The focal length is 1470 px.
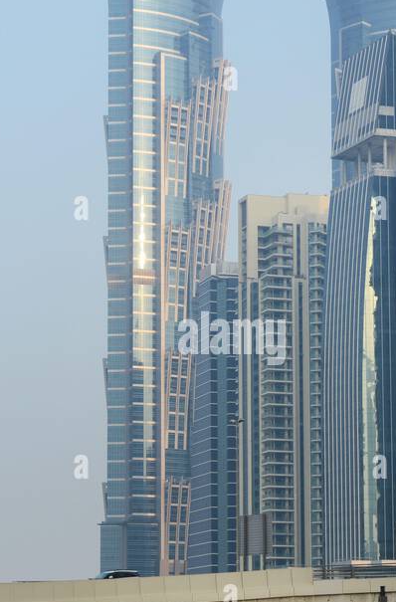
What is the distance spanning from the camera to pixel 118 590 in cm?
6223

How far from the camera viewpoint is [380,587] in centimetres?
6421

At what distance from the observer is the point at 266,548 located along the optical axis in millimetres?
68697

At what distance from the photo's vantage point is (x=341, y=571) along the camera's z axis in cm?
7665

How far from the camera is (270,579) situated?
2538 inches

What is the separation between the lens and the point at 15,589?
60.1m
